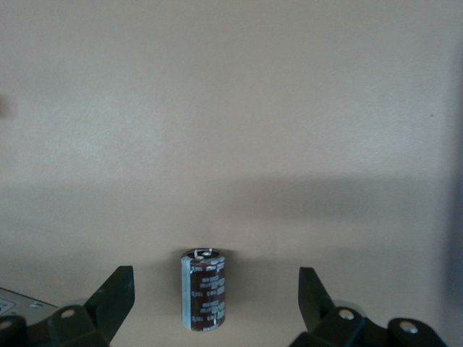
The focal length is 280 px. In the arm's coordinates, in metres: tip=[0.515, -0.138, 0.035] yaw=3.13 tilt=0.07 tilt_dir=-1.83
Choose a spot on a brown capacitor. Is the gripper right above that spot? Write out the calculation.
Brown capacitor: at (202, 289)
Where the gripper would land: (217, 273)
Offset right in the image ≈ -0.009 m
Offset up in the image ≈ -0.009 m
Image right, in the arm's axes = (cos(yaw), sin(yaw)) = (cos(3.13), sin(3.13)) = (-1.000, 0.012)
Image up, in the arm's axes = (-sin(yaw), cos(yaw)) = (-0.012, -1.000)
Move = offset right * image right + offset up * image up = -0.009 * (-1.000, 0.012) + (-0.009) * (-0.012, -1.000) = (0.009, 0.009) m
Target = tip + move = (0.515, -0.138) + (0.009, 0.009) = (0.524, -0.129) m
Distance to move = sqrt(0.009^2 + 0.009^2) = 0.013 m
Lined up (within 0.02 m)? 0.013 < 0.02, so yes
